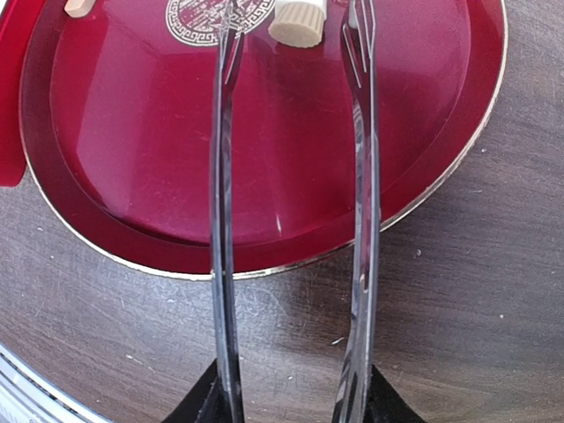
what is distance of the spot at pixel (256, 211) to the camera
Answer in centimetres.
13.6 cm
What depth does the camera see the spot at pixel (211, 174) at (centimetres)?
14.0 cm
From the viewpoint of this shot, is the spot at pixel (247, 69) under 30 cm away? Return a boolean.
true
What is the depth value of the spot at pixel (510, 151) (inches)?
4.7 in
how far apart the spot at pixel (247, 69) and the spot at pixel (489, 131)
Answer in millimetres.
126 mm
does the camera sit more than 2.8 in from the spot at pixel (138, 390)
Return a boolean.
true
